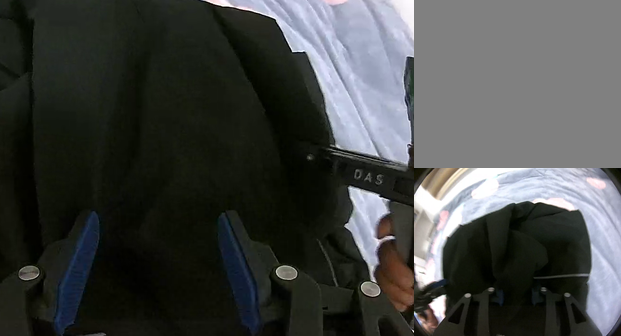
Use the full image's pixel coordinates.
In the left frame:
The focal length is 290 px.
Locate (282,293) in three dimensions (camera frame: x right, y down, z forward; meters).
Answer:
(0.022, 0.036, 0.076)

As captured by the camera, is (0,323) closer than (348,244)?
Yes

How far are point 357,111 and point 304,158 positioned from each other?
1.435 feet

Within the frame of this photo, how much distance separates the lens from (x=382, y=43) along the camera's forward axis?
22.64 inches

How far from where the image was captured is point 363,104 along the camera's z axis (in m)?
0.56

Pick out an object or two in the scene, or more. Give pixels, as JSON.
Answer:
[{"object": "black jacket", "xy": [119, 100]}]

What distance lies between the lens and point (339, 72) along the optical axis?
0.54 metres

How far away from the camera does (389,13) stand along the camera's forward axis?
1.949 ft

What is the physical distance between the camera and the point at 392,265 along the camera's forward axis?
0.18 m

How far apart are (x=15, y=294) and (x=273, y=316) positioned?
68mm

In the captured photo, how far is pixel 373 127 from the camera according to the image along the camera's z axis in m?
0.55

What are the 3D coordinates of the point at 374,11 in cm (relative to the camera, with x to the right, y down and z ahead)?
(45.1, -37.8, 58.4)

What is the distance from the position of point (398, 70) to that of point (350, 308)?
713 millimetres

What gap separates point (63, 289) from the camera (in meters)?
0.07

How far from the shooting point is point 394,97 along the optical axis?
0.57 m

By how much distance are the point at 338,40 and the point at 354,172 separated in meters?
0.53

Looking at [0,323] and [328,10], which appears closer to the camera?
[0,323]
